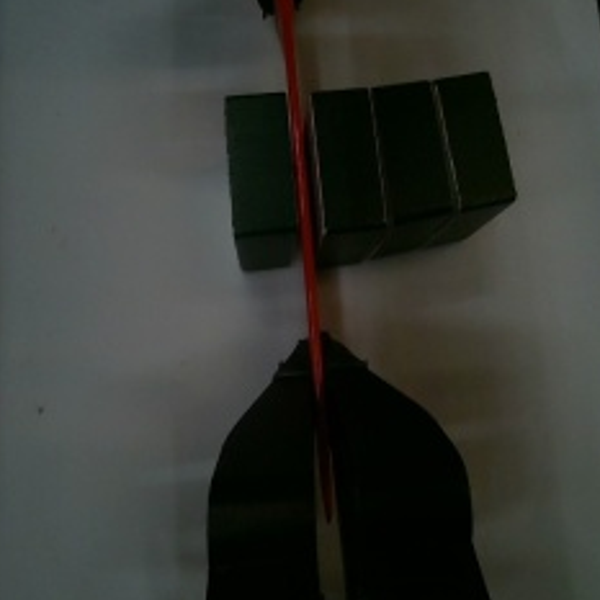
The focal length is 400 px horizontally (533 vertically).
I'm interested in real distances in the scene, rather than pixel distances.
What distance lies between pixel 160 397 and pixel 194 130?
6.7 centimetres

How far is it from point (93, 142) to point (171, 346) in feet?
0.189

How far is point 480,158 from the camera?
0.364 ft

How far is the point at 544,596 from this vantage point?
0.130 meters

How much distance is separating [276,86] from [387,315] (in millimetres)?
72

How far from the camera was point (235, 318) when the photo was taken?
0.129 metres

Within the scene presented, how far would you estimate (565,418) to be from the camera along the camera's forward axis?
13.6cm

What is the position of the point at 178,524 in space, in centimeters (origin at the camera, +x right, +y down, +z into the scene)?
(-3.8, 5.3, 12.4)

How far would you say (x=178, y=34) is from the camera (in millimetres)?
140

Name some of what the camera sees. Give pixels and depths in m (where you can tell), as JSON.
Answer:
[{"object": "sushi roll", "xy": [374, 173], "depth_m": 0.109}, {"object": "thin red knife", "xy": [307, 243]}, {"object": "white cutting board", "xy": [104, 359], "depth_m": 0.125}]

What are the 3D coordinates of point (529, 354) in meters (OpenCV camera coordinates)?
(0.081, 0.014, 0.137)

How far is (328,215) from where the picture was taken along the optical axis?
4.21 inches

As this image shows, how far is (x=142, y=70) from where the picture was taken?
13.7 cm

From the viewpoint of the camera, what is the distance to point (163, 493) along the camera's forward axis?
12.4 centimetres
